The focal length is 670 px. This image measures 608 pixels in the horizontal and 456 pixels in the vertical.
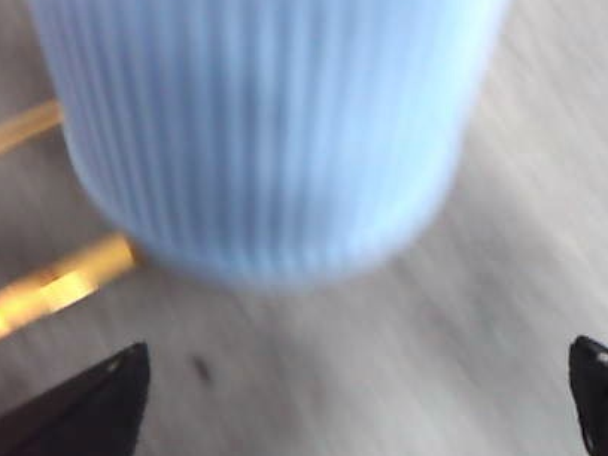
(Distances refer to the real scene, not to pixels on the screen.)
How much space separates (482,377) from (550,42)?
0.373ft

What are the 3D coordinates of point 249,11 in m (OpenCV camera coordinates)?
(-0.006, -0.025, 0.079)

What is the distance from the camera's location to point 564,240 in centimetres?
19.7

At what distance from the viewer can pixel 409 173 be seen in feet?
0.387

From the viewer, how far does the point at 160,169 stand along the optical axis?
110mm

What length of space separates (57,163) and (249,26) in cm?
12.9

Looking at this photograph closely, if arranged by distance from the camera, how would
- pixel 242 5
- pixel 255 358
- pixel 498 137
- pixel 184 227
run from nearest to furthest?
pixel 242 5 < pixel 184 227 < pixel 255 358 < pixel 498 137

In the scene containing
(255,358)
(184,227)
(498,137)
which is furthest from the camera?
(498,137)

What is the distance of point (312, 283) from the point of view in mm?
187

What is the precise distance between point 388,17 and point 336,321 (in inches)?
4.55

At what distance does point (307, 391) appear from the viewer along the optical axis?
179mm

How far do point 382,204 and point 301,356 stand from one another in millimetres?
72

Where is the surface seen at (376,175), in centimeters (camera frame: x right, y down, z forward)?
(1.2, -0.9, 11.2)

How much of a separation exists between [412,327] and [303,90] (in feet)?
0.362

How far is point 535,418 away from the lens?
0.593 ft

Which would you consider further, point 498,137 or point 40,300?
point 498,137

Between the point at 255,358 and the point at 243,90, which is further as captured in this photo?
the point at 255,358

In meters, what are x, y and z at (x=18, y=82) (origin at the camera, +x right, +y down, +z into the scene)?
(-0.080, -0.041, 0.200)

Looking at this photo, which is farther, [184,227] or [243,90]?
[184,227]

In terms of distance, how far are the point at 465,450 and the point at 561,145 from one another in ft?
0.321

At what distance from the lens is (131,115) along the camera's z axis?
10.3 cm

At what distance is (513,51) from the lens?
0.216 metres

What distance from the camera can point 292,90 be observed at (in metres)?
0.090
